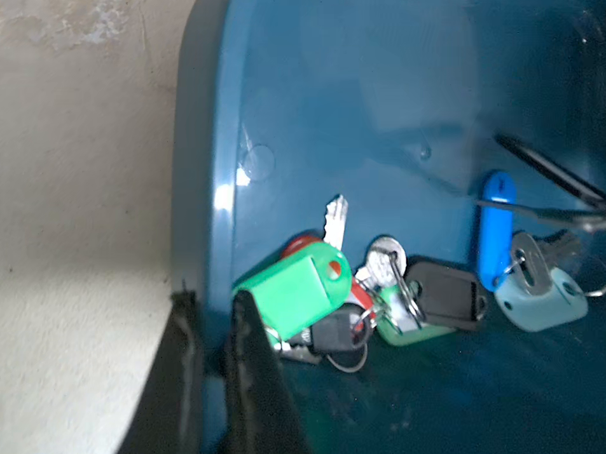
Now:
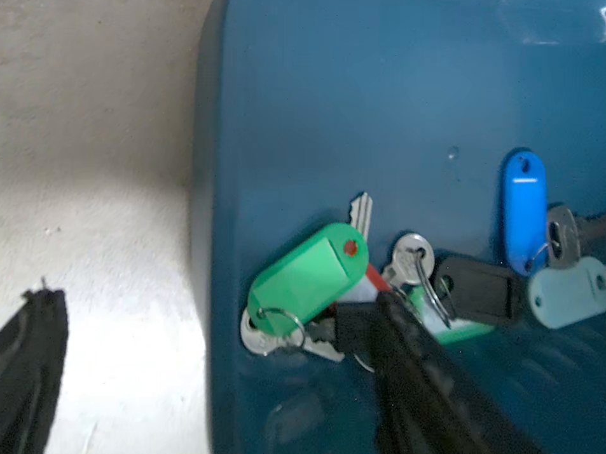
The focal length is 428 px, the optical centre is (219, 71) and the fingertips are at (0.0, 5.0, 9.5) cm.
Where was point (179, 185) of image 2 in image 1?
[123, 211]
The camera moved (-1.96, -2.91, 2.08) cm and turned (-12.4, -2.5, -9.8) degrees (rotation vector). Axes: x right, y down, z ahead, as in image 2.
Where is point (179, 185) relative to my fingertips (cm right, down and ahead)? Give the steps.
Same point in image 1: (123, 211)
Lens distortion: small
Without the rotation = (123, 211) rotated by (12.4, 2.5, 9.8) degrees = (132, 98)
Disparity in y = 98 - 185 = -87 px
Pixels from centre = 98 - 71 = 27 px
Depth = (focal length * move down - pixels from centre * move ahead) / disparity = (428 * (-2.91) - 27 * 2.08) / (-87) = (-1245.48 - 56.16) / (-87) = -1301.64 / (-87) = 15.0 cm
Right of the camera ~ -1.4 cm
Down from the camera ~ 3.8 cm
From the fingertips = (right, down, depth) - fingertips = (-1.4, 3.8, 15.0) - (0.0, 5.0, 9.5) = (-1.4, -1.2, 5.5) cm
Between the fingers? no
